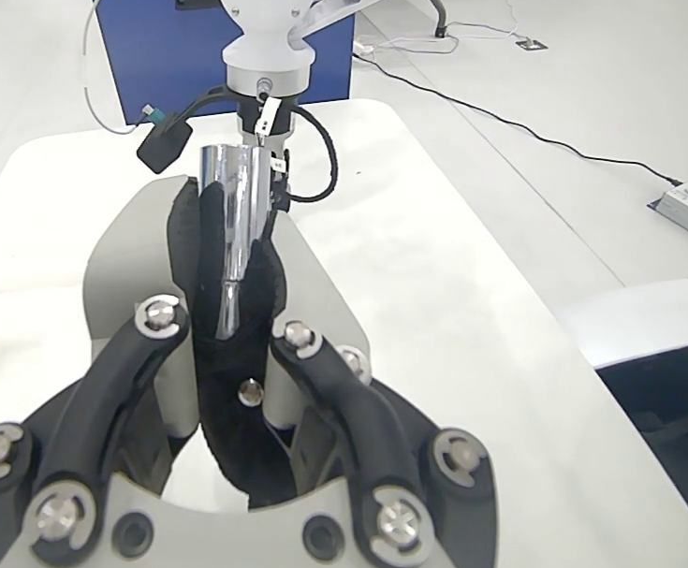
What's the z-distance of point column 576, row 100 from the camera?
approximately 205.8 cm
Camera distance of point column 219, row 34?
approximately 63.3 cm
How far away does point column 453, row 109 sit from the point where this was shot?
approximately 197.4 cm
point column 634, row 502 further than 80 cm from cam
no
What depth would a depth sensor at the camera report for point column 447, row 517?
approximately 7.5 cm
